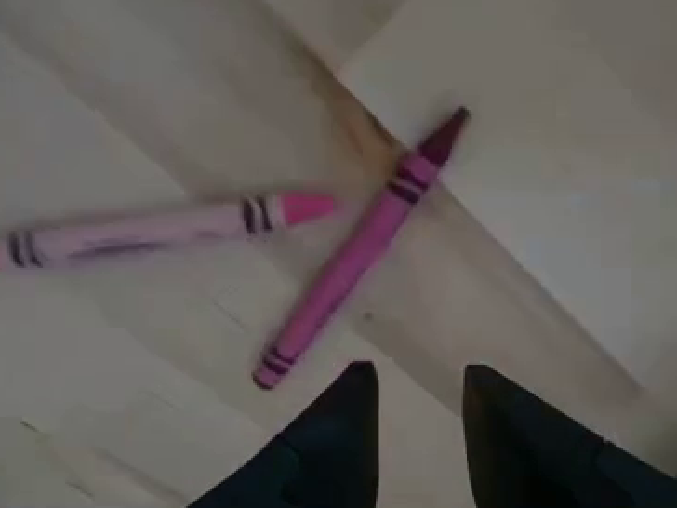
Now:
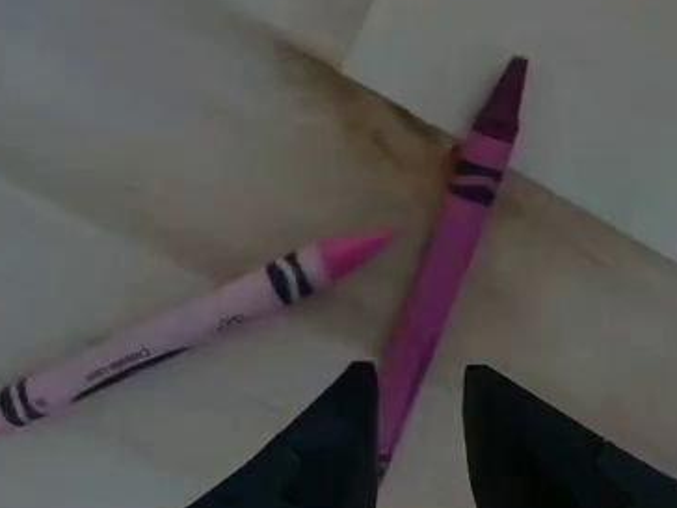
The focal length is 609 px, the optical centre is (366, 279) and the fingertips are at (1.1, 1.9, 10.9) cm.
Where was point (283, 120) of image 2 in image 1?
[281, 98]
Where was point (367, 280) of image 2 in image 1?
[312, 231]
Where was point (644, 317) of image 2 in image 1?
[498, 308]
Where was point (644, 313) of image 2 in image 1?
[499, 306]
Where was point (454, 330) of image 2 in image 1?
[364, 284]
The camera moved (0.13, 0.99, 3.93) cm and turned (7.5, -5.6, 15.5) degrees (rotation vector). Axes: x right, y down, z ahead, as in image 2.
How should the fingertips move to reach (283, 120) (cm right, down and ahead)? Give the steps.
In image 1: (281, 98)
Lens distortion: small
Without the rotation = (281, 98) rotated by (-7.5, 5.6, -15.5) degrees = (309, 203)
Disparity in y = 203 - 120 = 83 px
Pixels from centre = 203 - 279 = -76 px
Depth = (focal length × move down - pixels from centre × move ahead) / disparity = (609 × 0.99 - (-76) × 3.93) / 83 = (602.91 - (-298.68)) / 83 = 901.59 / 83 = 10.9 cm
Right of the camera = (x - centre x) × depth / focal length = (283 - 366) × 10.9 / 609 = -1.5 cm
Down from the camera = (y - centre y) × depth / focal length = (120 - 279) × 10.9 / 609 = -2.8 cm
Offset = (right, down, depth) - fingertips = (-1.5, -2.8, 10.9) - (1.1, 1.9, 10.9) = (-2.6, -4.7, 0.0) cm
Would the fingertips close on that exact spot? no
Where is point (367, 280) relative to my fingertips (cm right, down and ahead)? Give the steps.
In image 1: (312, 231)
Lens distortion: small
Without the rotation = (312, 231) rotated by (-7.5, 5.6, -15.5) degrees = (371, 318)
Disparity in y = 318 - 280 = 38 px
Pixels from centre = 318 - 279 = 39 px
Depth = (focal length × move down - pixels from centre × move ahead) / disparity = (609 × 0.99 - 39 × 3.93) / 38 = (602.91 - 153.27) / 38 = 449.64 / 38 = 11.8 cm
Right of the camera = (x - centre x) × depth / focal length = (367 - 366) × 11.8 / 609 = 0.0 cm
Down from the camera = (y - centre y) × depth / focal length = (280 - 279) × 11.8 / 609 = 0.0 cm
Offset = (right, down, depth) - fingertips = (0.0, 0.0, 11.8) - (1.1, 1.9, 10.9) = (-1.1, -1.9, 0.9) cm
Would the fingertips close on that exact spot? maybe
